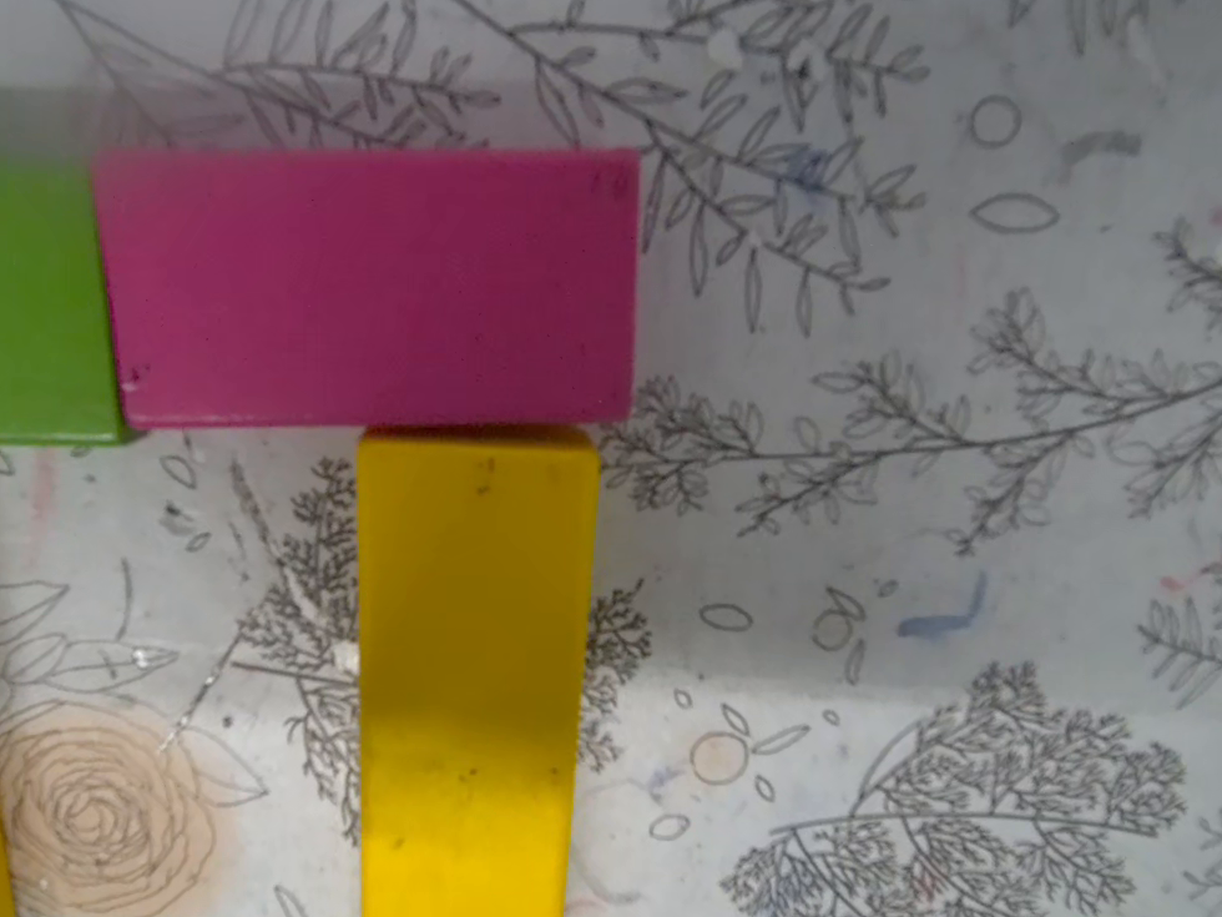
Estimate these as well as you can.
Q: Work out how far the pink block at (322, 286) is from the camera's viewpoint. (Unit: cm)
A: Around 9.6 cm.
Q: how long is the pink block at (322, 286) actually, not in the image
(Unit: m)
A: around 0.059 m
